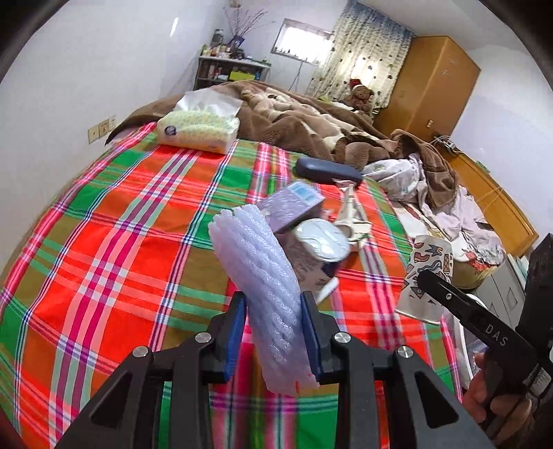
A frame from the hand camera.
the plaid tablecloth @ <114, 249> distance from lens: 16.3 centimetres
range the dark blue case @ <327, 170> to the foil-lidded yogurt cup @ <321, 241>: 23.5 centimetres
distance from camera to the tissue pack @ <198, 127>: 30.0 centimetres
